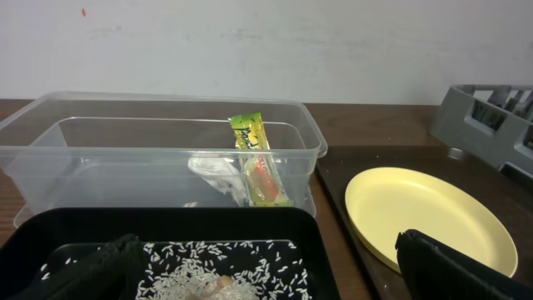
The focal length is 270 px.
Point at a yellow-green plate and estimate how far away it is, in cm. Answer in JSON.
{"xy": [400, 200], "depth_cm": 36.5}
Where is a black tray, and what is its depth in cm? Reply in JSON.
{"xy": [63, 233], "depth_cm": 25.7}
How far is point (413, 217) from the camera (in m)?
0.340
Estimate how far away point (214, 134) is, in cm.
38.0
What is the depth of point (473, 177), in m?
0.431
